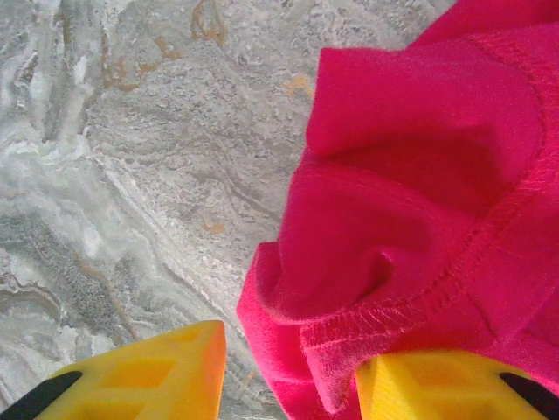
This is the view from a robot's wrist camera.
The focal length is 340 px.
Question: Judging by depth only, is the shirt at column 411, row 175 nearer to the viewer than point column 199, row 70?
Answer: yes

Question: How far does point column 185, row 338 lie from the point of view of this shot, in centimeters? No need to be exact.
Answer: 8cm

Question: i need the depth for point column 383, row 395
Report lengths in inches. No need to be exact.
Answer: 3in

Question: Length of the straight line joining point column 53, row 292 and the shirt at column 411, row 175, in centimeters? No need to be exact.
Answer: 18cm

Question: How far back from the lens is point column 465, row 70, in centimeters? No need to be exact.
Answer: 7cm

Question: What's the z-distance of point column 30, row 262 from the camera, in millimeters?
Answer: 175mm

